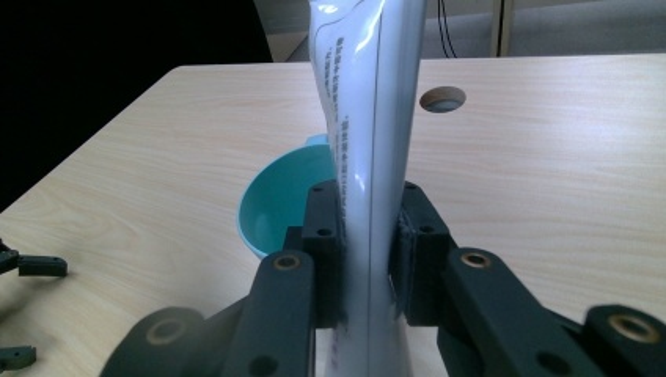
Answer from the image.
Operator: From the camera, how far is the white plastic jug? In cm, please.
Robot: Not in the image.
Operator: The point at (478, 280) or the teal cup, which one's closer?
Robot: The point at (478, 280).
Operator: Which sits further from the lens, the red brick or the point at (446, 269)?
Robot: Can't see any red brick.
Operator: Estimate depth: the point at (135, 270). In cm, please.
Robot: About 33.9 centimetres.
